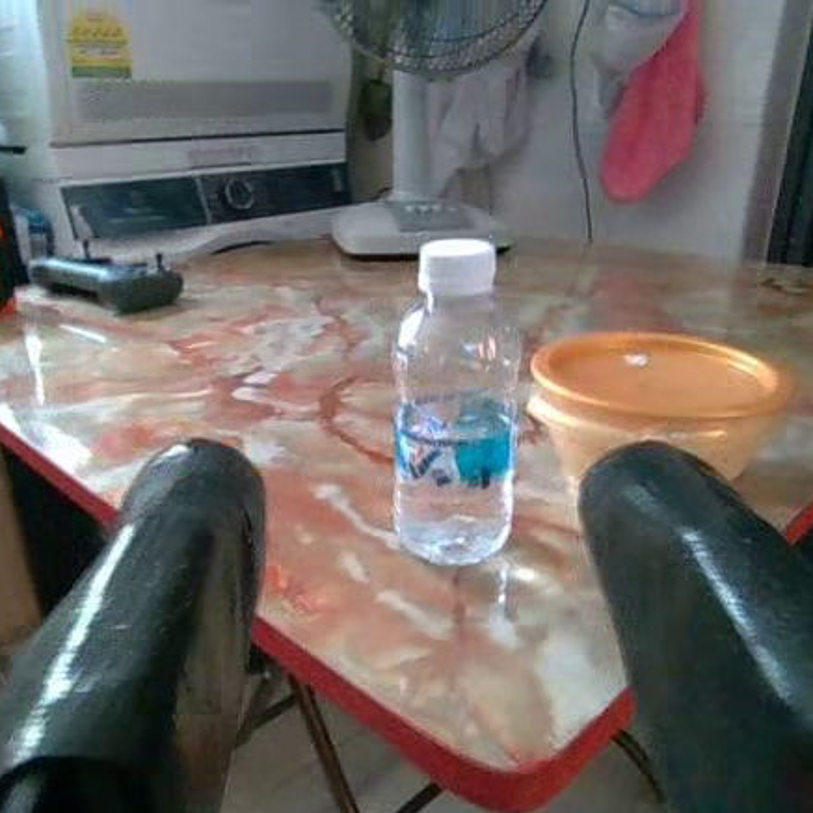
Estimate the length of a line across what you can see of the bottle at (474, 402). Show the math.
Real span ≈ 5.2 cm
Endpoints: (397, 402), (519, 402)
Span in pixels = 519 - 397 = 122 px
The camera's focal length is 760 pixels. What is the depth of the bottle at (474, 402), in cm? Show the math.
Distance from the camera = focal length × real span / span in pixels = 760 × 5.2 / 122 = 32.4 cm
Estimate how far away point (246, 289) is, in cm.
85.4
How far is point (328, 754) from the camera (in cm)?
76.7
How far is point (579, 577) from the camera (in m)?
0.330
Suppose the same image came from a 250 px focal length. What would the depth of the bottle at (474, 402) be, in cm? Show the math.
Distance from the camera = focal length × real span / span in pixels = 250 × 5.2 / 122 = 10.7 cm
